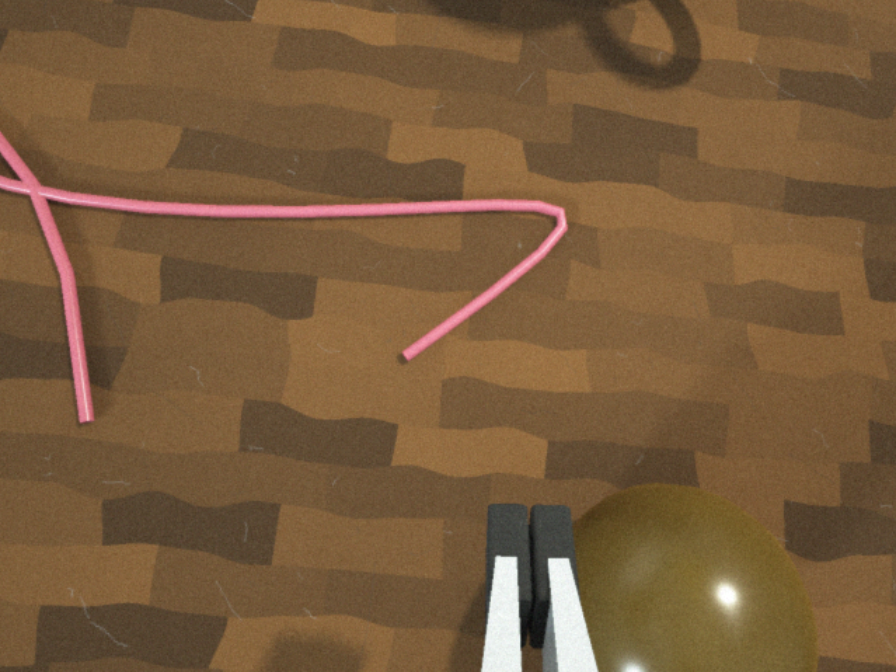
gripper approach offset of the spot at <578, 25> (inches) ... 7.4
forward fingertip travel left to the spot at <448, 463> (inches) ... 2.2
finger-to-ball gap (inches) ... 1.7
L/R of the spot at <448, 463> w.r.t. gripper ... left
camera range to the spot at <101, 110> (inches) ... 8.6
